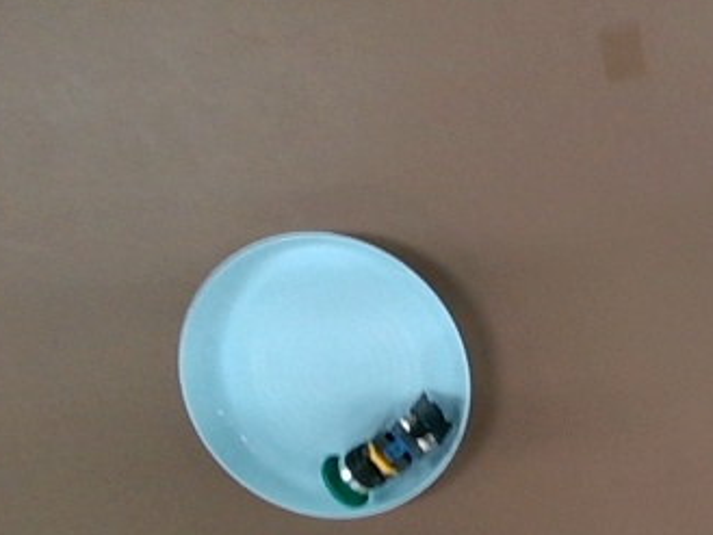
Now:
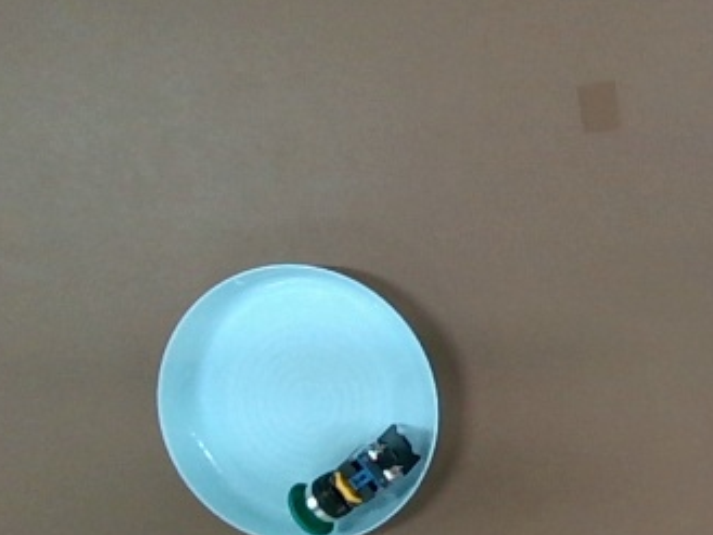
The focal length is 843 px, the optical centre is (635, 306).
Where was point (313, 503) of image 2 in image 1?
[347, 475]
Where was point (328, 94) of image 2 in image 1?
[334, 50]
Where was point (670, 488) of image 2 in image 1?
[709, 445]
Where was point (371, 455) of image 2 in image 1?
[404, 427]
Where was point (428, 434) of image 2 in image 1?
[459, 401]
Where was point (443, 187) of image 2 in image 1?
[461, 145]
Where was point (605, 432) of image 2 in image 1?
[641, 391]
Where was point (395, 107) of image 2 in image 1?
[406, 61]
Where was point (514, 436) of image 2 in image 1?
[547, 399]
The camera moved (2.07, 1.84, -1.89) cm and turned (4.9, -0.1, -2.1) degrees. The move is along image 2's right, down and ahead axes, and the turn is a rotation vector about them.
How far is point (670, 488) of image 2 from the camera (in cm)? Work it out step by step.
In image 1: (709, 445)
Lens distortion: small
Corrected for the turn = (709, 445) rotated by (-4.9, 0.1, 2.1) degrees = (705, 523)
Parallax in x = 705 - 670 = 35 px
Pixels from centre = 705 - 635 = 70 px
Depth = (focal length * move right - pixels from centre * move ahead) / parallax = (843 * 2.07 - 70 * (-1.89)) / 35 = (1745.01 - (-132.3)) / 35 = 1877.31 / 35 = 53.6 cm
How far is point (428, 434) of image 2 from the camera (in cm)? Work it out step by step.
In image 1: (459, 401)
Lens distortion: small
Corrected for the turn = (459, 401) rotated by (-4.9, 0.1, 2.1) degrees = (453, 468)
Parallax in y = 468 - 434 = 34 px
Pixels from centre = 468 - 306 = 162 px
Depth = (focal length * move down - pixels from centre * move ahead) / parallax = (843 * 1.84 - 162 * (-1.89)) / 34 = (1551.12 - (-306.18)) / 34 = 1857.3 / 34 = 54.6 cm
